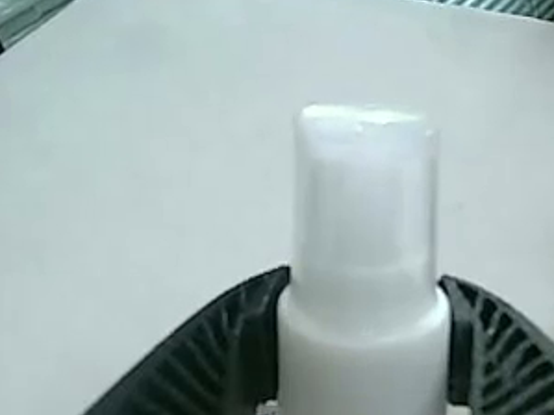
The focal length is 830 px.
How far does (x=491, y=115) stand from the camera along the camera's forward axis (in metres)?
0.493

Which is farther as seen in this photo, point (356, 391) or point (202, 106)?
point (202, 106)

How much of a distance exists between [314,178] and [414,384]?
0.112 ft

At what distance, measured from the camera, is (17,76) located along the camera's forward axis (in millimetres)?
672

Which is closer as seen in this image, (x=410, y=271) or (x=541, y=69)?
(x=410, y=271)

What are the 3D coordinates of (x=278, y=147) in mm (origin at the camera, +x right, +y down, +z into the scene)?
(1, -37, 520)

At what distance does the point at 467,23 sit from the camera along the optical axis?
1.919ft

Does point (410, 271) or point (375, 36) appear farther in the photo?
point (375, 36)

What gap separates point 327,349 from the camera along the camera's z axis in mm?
121

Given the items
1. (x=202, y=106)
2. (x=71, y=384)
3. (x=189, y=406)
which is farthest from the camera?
(x=202, y=106)

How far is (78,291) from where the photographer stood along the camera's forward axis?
0.457 metres

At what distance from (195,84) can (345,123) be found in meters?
0.493

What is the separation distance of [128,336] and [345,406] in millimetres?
312

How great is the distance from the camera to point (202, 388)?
0.359 ft

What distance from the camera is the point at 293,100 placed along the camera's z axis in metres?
0.558

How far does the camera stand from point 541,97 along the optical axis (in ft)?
1.627

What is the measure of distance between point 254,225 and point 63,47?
31.2cm

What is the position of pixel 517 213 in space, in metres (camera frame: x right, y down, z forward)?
(0.125, 0.004, 0.425)

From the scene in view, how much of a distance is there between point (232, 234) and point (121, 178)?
4.11 inches

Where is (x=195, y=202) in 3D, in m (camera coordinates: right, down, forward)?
(-0.047, -0.003, 0.493)

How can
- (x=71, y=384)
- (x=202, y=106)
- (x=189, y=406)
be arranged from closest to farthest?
(x=189, y=406) < (x=71, y=384) < (x=202, y=106)

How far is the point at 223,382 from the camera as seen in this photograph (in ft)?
0.365

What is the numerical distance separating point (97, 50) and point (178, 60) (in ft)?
0.261
